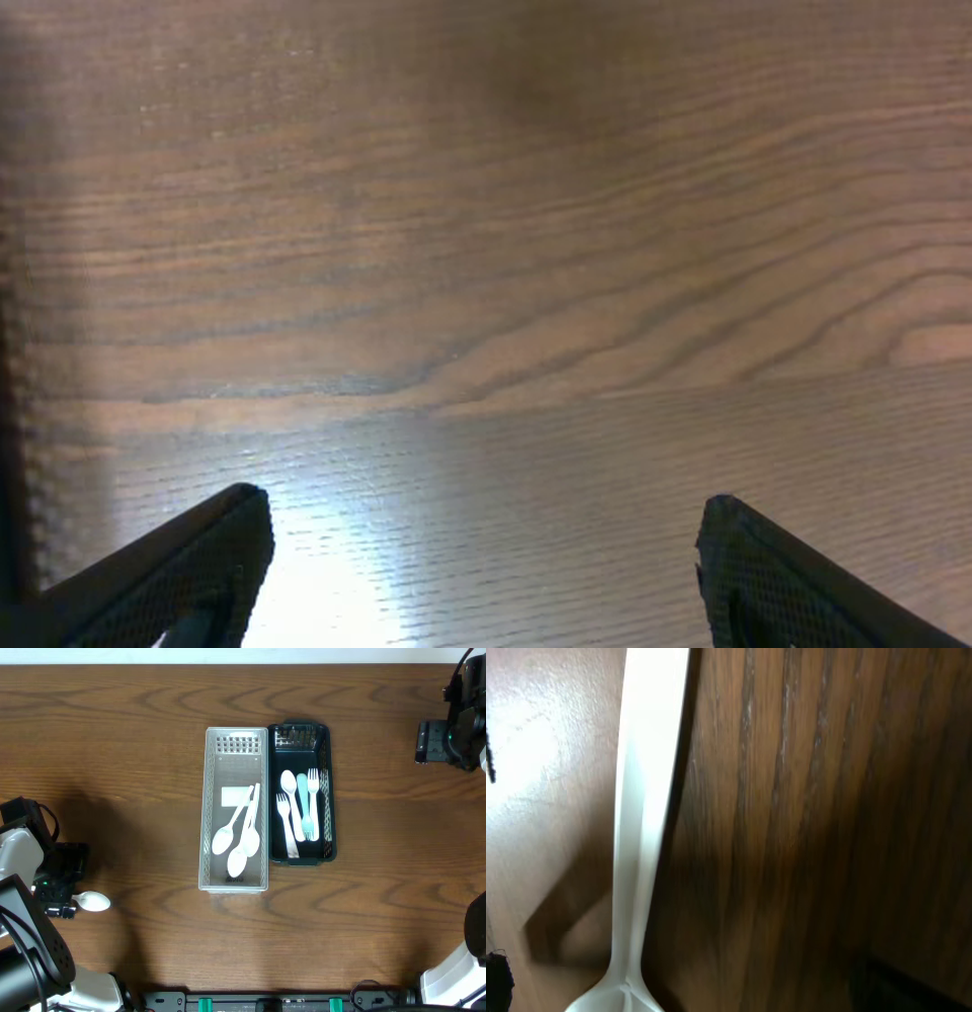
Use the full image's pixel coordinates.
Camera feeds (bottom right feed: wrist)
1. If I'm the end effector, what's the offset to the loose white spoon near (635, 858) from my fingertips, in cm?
Left 0.9 centimeters; up 3.1 centimeters; forward 0.7 centimeters
